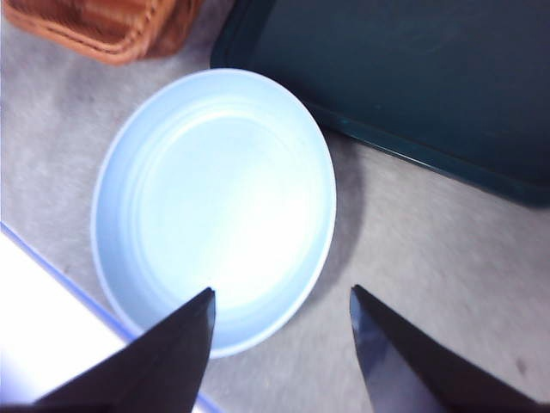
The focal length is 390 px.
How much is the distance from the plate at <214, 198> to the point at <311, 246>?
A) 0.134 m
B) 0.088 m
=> B
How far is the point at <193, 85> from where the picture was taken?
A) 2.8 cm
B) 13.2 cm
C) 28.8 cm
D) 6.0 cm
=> C
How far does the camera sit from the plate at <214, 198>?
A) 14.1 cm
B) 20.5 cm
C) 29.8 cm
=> C
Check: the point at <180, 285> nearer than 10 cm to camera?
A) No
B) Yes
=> A
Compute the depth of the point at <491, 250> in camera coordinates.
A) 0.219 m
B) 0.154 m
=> A
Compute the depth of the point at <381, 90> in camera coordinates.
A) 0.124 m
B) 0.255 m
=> B
